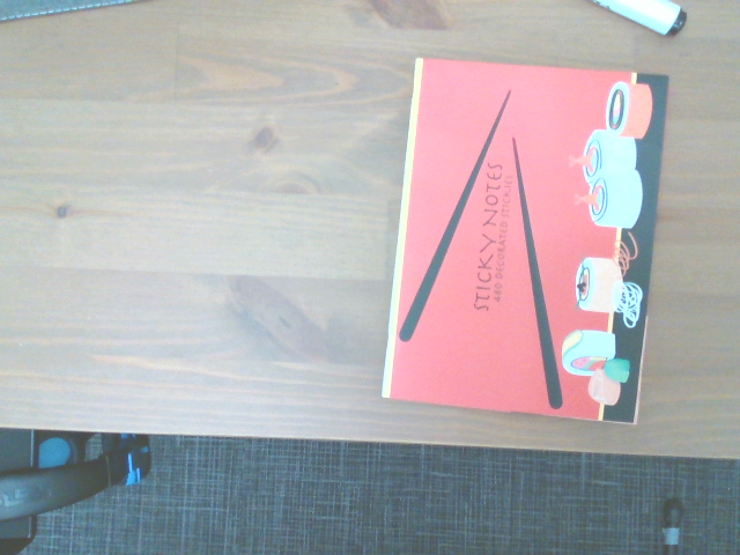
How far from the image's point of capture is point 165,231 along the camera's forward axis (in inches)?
16.19

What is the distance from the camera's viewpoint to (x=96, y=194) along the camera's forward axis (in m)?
0.414

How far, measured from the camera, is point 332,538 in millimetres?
1082

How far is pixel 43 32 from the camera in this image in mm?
417

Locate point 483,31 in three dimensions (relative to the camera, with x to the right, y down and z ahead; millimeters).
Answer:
(64, -137, 405)

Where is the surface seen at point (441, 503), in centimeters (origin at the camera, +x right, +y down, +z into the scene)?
(10.7, 35.7, 108.1)

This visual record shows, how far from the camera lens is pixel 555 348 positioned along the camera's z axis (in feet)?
1.254

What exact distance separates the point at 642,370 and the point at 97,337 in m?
0.312

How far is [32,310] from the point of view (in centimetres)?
41.4

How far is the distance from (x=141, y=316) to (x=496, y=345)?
0.671 ft

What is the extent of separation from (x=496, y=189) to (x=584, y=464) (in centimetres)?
81.3

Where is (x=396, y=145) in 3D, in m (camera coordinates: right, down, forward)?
(0.014, -0.073, 0.407)

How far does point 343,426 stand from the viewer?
1.324 ft

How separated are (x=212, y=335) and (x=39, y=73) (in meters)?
0.185

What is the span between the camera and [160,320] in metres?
0.410

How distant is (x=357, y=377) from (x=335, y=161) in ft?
0.415

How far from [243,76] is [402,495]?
82.2 centimetres

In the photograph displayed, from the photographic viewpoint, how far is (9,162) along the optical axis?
1.367 feet
